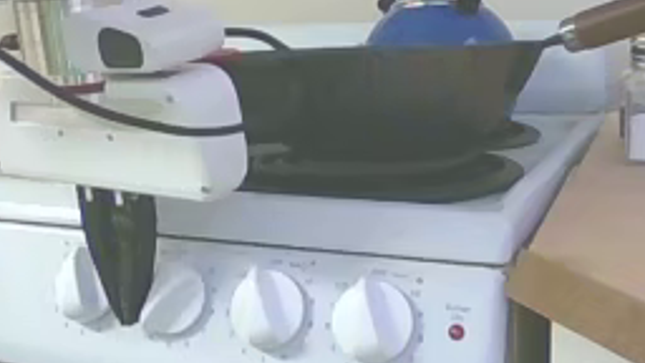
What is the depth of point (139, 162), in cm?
59.2
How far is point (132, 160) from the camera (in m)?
0.596
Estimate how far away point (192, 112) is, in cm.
55.2
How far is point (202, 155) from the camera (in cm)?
55.6
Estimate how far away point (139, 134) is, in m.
0.587
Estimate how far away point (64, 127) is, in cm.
63.1
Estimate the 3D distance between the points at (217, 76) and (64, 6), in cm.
9.7
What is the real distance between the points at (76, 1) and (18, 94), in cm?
10.7
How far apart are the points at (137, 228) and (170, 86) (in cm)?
11.9
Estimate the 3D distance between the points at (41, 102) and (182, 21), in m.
0.123
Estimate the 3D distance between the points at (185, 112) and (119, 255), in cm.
13.3
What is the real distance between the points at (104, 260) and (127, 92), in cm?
13.4
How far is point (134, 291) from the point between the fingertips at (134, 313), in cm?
2.6
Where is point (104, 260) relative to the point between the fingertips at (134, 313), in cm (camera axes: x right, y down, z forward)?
-1.9, -3.7, -1.1
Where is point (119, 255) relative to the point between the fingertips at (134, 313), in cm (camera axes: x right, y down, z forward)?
-0.8, -4.2, -2.2
